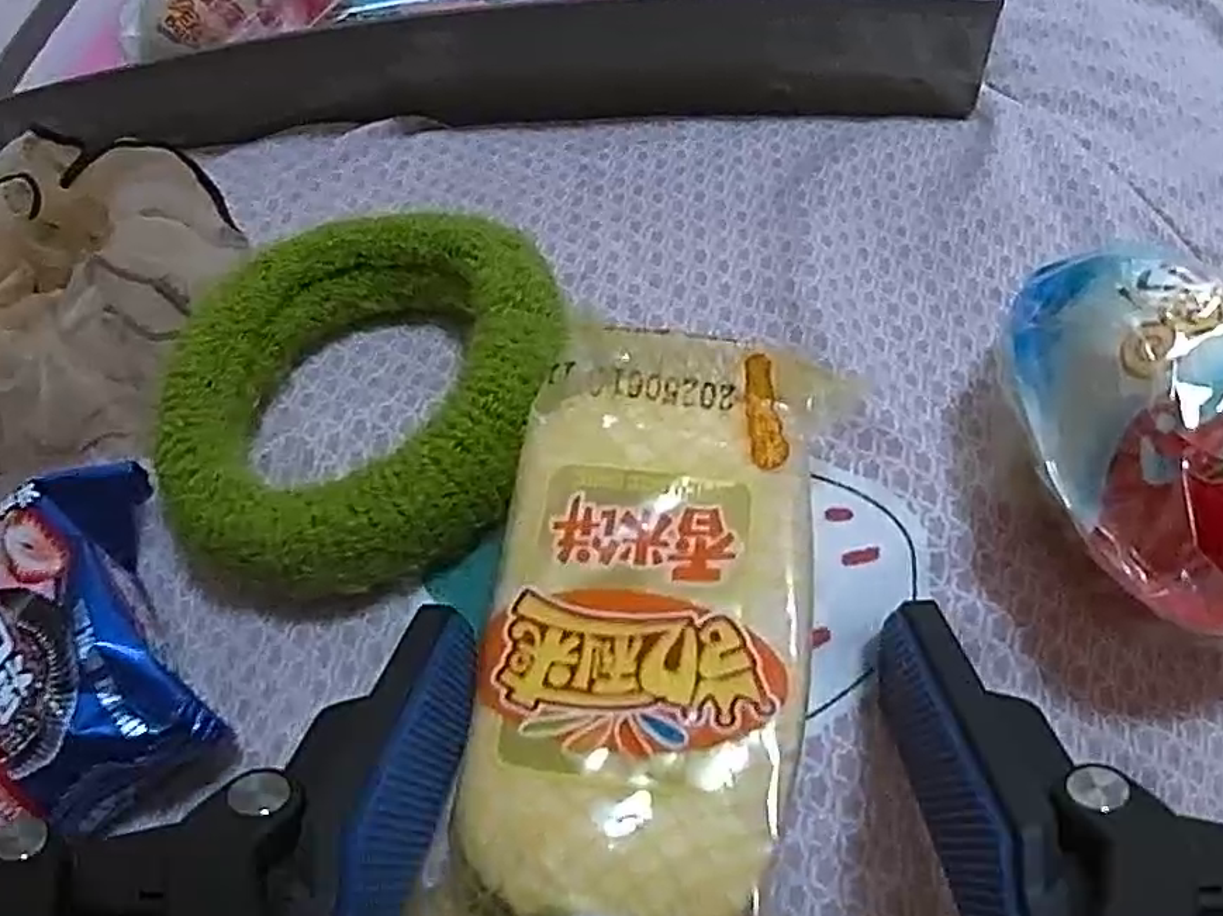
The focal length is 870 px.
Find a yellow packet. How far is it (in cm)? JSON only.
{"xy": [641, 681], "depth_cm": 9.6}
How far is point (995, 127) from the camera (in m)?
0.196
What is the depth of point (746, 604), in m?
0.101
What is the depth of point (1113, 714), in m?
0.113
